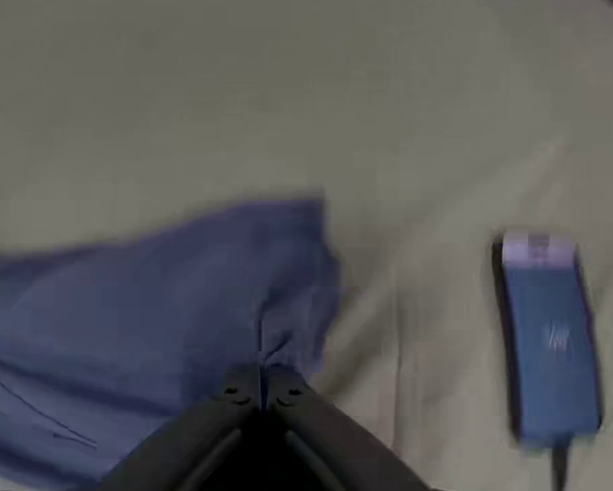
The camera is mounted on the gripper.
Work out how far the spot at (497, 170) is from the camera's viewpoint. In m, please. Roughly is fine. Its depth is about 0.29 m.
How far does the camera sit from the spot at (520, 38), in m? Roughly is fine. That's 0.40 m.
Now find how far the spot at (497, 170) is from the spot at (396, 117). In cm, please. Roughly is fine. Somewhere around 10 cm.
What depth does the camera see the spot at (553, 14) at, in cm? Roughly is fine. 43 cm, roughly.
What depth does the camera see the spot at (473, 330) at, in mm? It's 234 mm away.
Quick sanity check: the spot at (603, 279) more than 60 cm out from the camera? No
